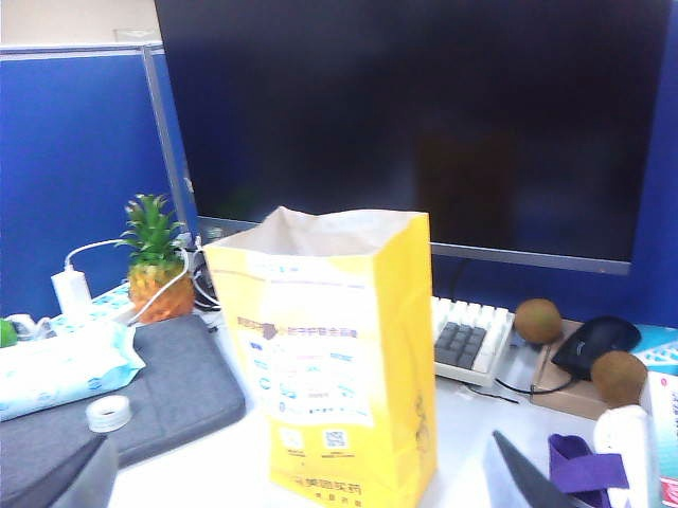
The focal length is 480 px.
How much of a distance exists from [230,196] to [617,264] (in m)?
0.536

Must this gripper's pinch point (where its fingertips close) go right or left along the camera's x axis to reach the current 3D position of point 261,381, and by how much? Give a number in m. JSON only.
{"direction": "left", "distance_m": 0.066}

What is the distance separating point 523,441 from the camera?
1.779ft

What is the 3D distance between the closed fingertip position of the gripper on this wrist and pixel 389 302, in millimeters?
271

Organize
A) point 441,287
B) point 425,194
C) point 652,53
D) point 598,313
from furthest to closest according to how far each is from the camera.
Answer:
point 441,287 > point 598,313 > point 425,194 > point 652,53

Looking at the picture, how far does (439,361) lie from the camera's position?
2.073 feet

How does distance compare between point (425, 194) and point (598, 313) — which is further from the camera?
point (598, 313)

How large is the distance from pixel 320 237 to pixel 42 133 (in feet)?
2.090

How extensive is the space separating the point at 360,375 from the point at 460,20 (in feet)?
1.233

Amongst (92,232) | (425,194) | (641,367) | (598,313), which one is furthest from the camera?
(92,232)

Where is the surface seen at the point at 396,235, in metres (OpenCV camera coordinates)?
(0.039, -0.013, 0.361)

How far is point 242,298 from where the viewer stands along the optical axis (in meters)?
0.397

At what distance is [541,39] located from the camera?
0.476 meters

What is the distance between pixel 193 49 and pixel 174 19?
0.154ft

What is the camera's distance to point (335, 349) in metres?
0.379

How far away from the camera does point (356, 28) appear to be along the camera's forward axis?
55.7cm

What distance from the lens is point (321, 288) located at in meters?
0.356

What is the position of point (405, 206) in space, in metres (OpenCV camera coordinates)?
(0.077, -0.059, 0.617)

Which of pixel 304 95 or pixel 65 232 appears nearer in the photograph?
pixel 304 95

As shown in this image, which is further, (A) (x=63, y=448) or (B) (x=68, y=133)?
(B) (x=68, y=133)

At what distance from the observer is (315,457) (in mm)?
439

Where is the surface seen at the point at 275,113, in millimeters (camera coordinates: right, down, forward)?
(-94, -188, 654)

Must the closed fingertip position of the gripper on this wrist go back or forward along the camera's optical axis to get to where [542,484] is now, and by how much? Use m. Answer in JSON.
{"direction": "back", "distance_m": 0.018}

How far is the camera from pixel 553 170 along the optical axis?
518 millimetres

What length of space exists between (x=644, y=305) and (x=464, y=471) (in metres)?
0.362

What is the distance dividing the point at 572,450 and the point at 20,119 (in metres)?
0.907

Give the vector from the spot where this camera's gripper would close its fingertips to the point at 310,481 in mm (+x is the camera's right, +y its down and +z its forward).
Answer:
(-23, 180, 364)
